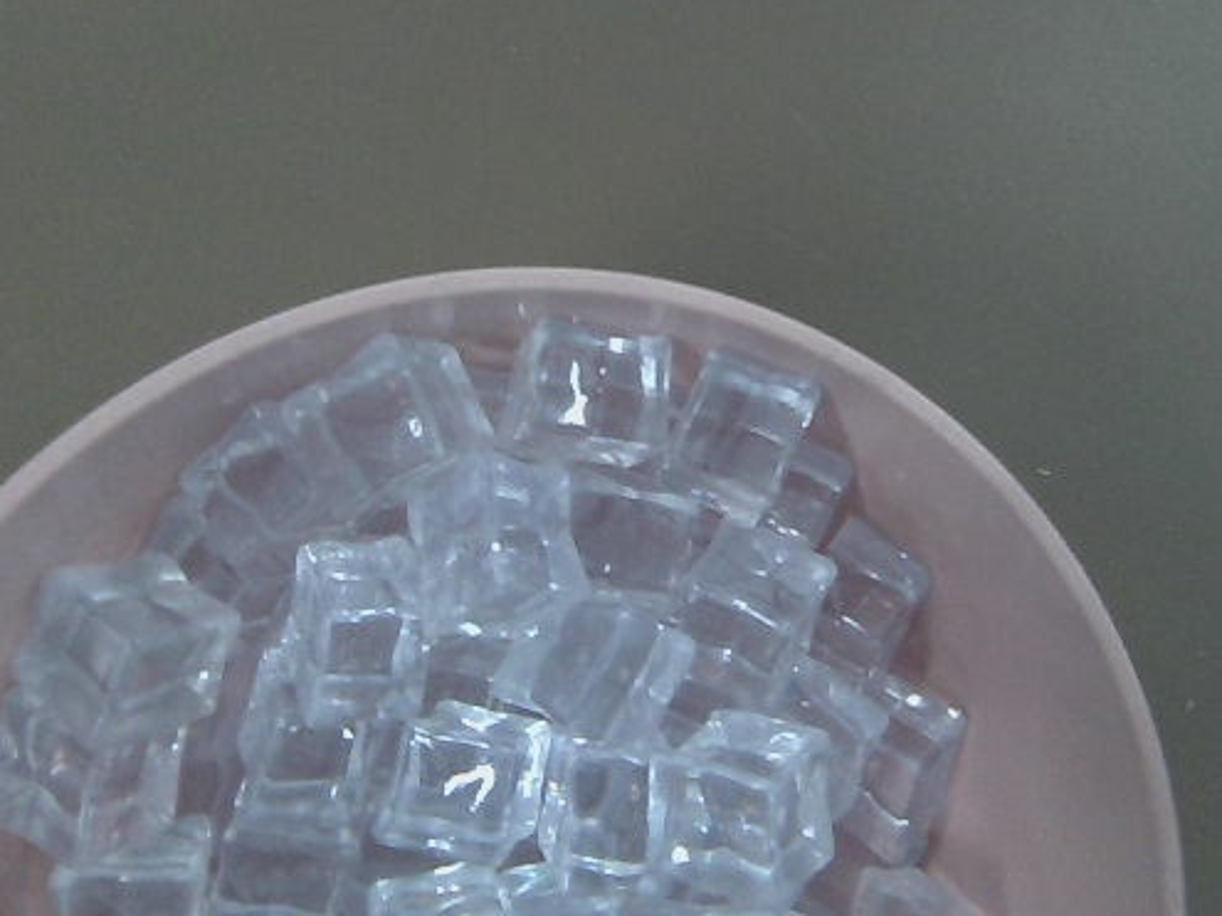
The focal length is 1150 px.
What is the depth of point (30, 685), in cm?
17.6
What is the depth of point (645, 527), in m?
0.20
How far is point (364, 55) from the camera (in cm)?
26.1
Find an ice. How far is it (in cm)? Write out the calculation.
Location: (749, 411)
Edge pixels: (686, 410), (790, 456)
Size in the image = sqrt((790 - 686)^2 + (456 - 410)^2) = 114 px
Actual size: about 2.0 cm
Depth = focal length * actual size / size in the image = 1150 * 2.0 / 114 = 20.2 cm
